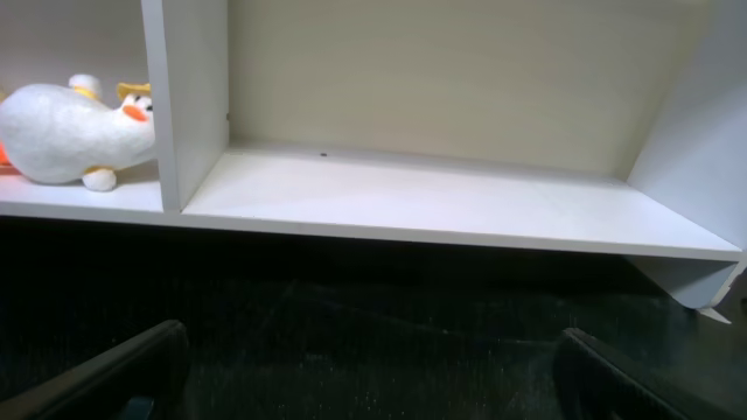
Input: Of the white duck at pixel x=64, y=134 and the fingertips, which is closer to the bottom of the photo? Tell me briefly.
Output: The fingertips are closer to the bottom edge than the white duck at pixel x=64, y=134.
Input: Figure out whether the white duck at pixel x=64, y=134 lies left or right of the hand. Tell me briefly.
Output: Left, judging by the image.
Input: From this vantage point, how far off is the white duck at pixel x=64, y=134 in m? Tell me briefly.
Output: 0.284 m or so.
